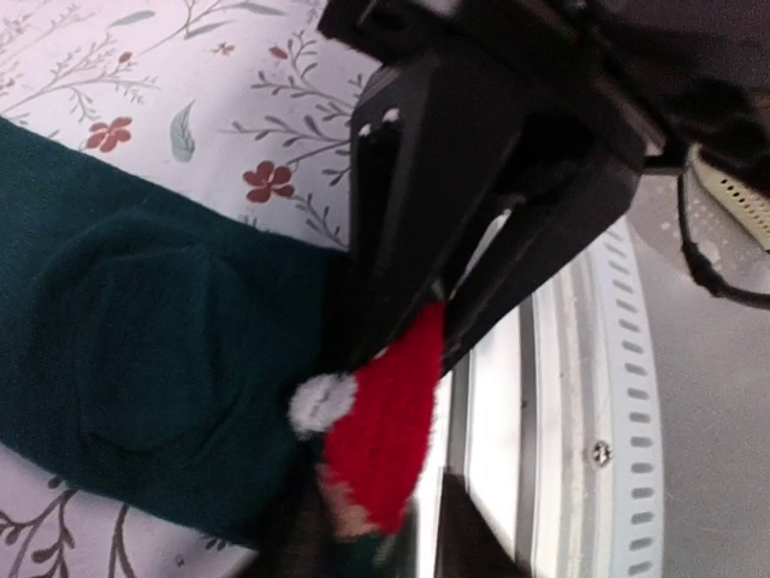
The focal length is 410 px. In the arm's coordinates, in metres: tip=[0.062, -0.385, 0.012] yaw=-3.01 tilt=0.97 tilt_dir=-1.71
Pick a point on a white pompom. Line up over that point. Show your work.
White pompom: pixel (325, 397)
Where the gripper would land: (382, 491)
Gap right in the picture: about -0.018 m
Gap up in the picture: about 0.021 m
Picture right, in the arm's axes = (cos(yaw), sin(yaw)) = (cos(-3.01), sin(-3.01)) = (-0.991, -0.131)
Picture up, in the arm's axes = (-sin(yaw), cos(yaw)) = (0.131, -0.991)
Move = gap right * picture right + gap up * picture up = -0.018 * (-0.991, -0.131) + 0.021 * (0.131, -0.991) = (0.021, -0.018) m
Target = tip + move = (0.062, -0.385) + (0.021, -0.018) = (0.083, -0.403) m
Distance to move = sqrt(0.021^2 + (-0.018)^2) = 0.028 m
Lined up before the move (within 0.02 m)? 0.028 >= 0.02, so no
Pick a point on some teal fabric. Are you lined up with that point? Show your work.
Teal fabric: pixel (161, 322)
Where the gripper would land: (382, 491)
Gap right in the picture: about -0.059 m
Gap up in the picture: about 0.036 m
Picture right, in the arm's axes = (cos(yaw), sin(yaw)) = (cos(-3.01), sin(-3.01)) = (-0.991, -0.131)
Picture up, in the arm's axes = (-sin(yaw), cos(yaw)) = (0.131, -0.991)
Move = gap right * picture right + gap up * picture up = -0.059 * (-0.991, -0.131) + 0.036 * (0.131, -0.991) = (0.063, -0.028) m
Target = tip + move = (0.062, -0.385) + (0.063, -0.028) = (0.125, -0.413) m
Distance to move = sqrt(0.063^2 + (-0.028)^2) = 0.069 m
Lined up (within 0.02 m)? 0.069 >= 0.02, so no
